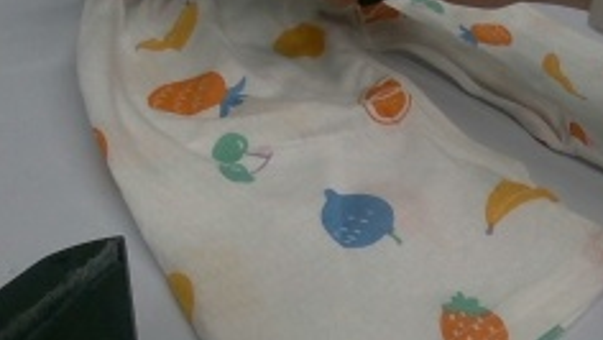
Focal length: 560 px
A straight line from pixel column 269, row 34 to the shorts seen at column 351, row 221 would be 5.2 inches long.
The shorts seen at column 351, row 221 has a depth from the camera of 7.9 inches.
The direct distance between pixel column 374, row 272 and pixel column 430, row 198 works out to 1.9 inches.
